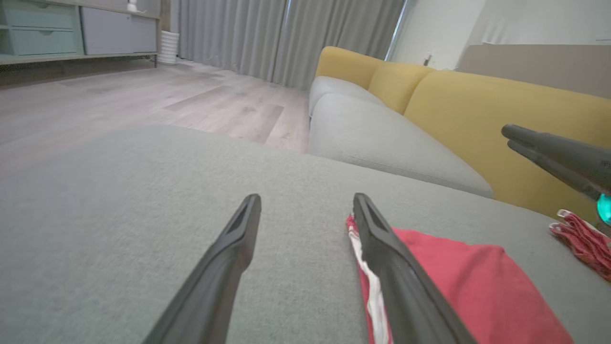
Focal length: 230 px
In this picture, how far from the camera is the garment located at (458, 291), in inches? around 8.3 in
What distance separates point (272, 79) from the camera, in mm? around 3586 mm
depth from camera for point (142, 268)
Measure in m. around 0.189 m
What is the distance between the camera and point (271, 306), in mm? around 189 mm
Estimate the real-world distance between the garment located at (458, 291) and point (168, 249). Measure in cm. around 26.9 cm
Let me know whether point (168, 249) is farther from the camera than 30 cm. no
